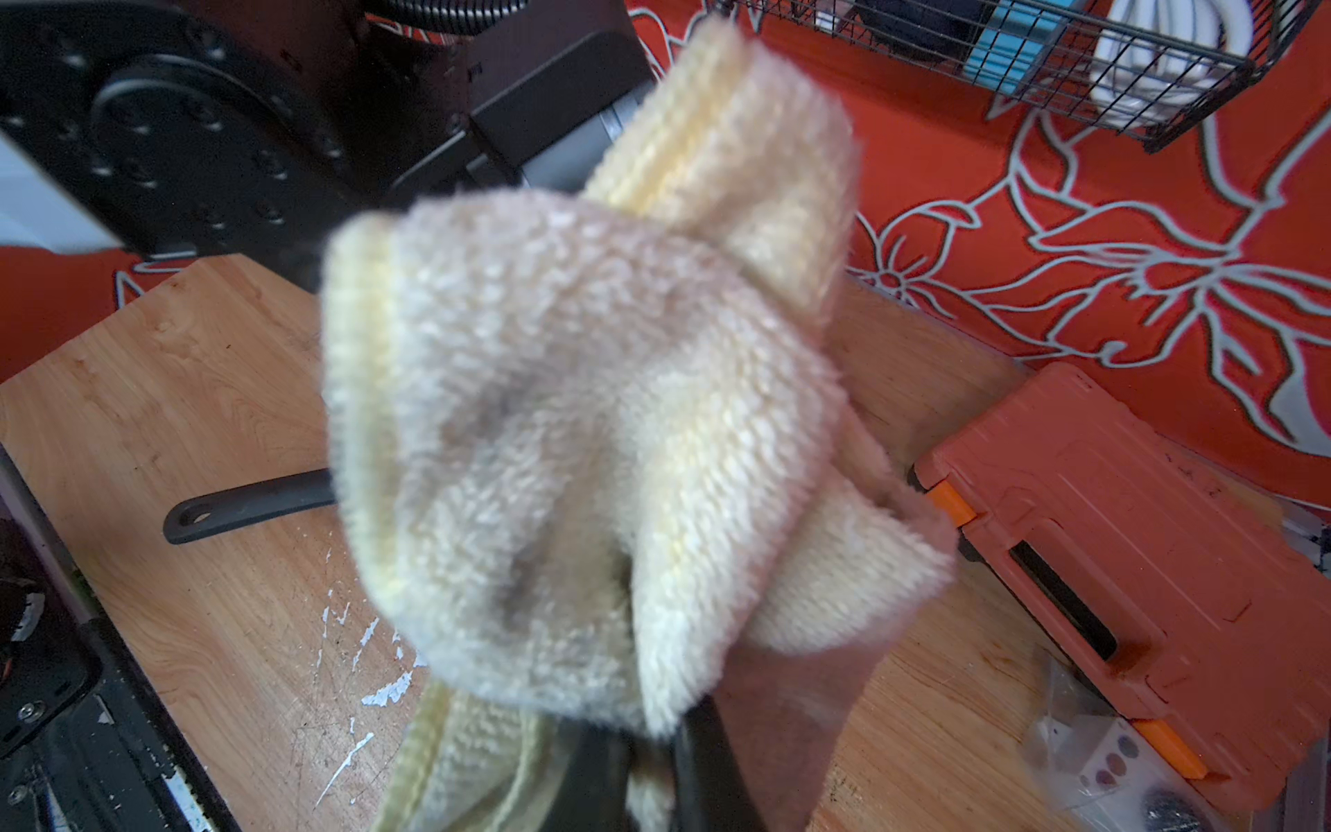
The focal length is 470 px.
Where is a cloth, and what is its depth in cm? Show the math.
Location: (570, 336)
Edge pixels: (338, 496), (835, 369)
Size in the image = √((835 − 338)² + (496 − 369)²) = 513 px
True size ≈ 6.4 cm
Distance from the camera = focal length × true size ÷ size in the image = 470 × 6.4 ÷ 513 = 5.9 cm
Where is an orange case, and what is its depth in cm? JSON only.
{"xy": [1194, 634], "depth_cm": 33.0}
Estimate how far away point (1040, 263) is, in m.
0.450
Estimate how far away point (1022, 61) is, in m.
0.254
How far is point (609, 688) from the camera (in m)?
0.067
